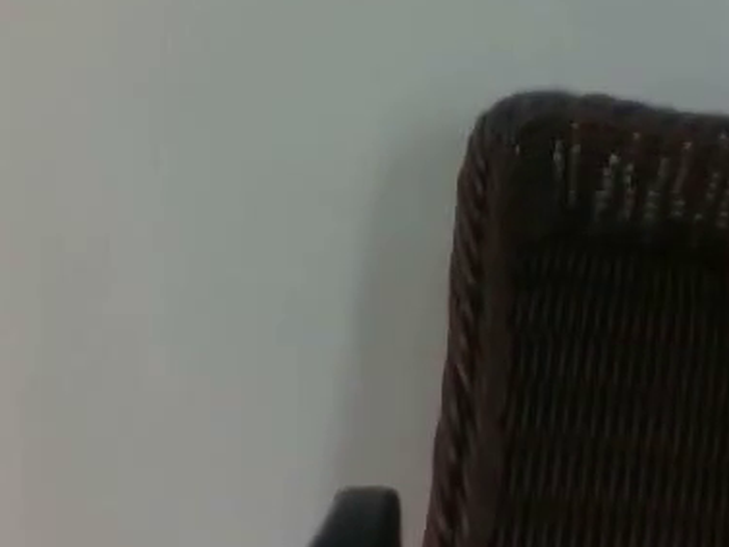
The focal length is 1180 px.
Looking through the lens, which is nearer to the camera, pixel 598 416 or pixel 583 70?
pixel 598 416

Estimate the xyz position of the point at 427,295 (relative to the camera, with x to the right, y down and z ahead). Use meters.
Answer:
(0.026, 0.009, 0.492)

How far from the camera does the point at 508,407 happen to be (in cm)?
46.8

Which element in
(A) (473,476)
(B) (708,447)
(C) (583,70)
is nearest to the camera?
(A) (473,476)

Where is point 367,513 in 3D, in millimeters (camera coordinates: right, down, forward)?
(0, 22, 111)

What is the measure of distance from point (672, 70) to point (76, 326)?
11.85 inches

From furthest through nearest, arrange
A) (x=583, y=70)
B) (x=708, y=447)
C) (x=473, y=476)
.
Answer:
(x=583, y=70) → (x=708, y=447) → (x=473, y=476)

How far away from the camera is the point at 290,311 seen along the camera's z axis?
0.482 metres

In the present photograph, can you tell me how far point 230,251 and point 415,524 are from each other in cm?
13.5

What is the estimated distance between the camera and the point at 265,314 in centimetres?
48.0

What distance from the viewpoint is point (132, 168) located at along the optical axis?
50.2 cm

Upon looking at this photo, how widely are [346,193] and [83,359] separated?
0.129 meters

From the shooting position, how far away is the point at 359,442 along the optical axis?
461mm

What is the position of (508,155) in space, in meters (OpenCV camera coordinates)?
(0.056, -0.046, 0.454)

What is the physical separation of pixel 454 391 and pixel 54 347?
15.9 cm

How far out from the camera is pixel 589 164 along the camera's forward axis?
47.8 cm

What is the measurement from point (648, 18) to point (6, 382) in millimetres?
342

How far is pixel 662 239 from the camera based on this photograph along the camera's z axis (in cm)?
50.2

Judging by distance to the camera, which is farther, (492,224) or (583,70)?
(583,70)

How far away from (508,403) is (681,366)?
75mm

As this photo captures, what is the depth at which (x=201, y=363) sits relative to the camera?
0.468 meters

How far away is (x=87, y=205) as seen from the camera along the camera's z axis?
492mm
